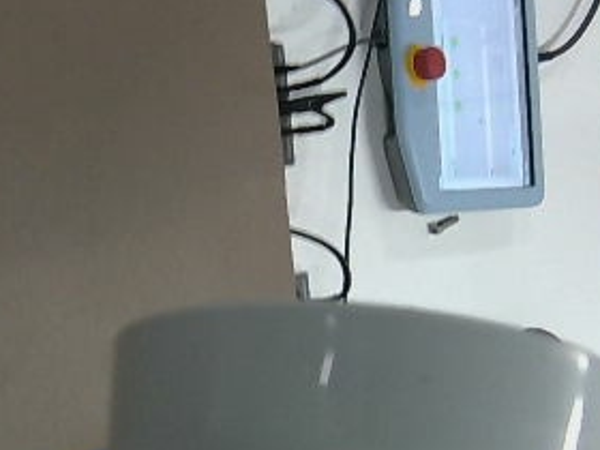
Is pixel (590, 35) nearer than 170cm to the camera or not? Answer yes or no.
Yes

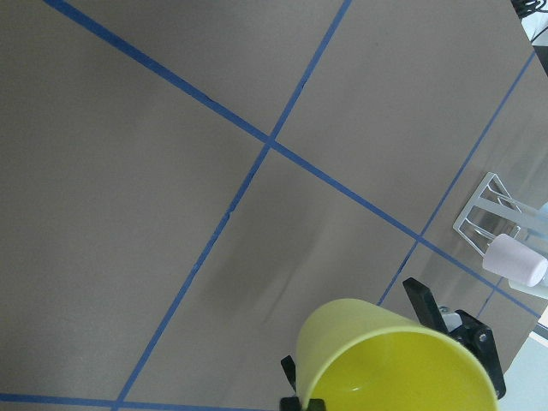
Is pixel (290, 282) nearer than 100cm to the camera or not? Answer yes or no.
Yes

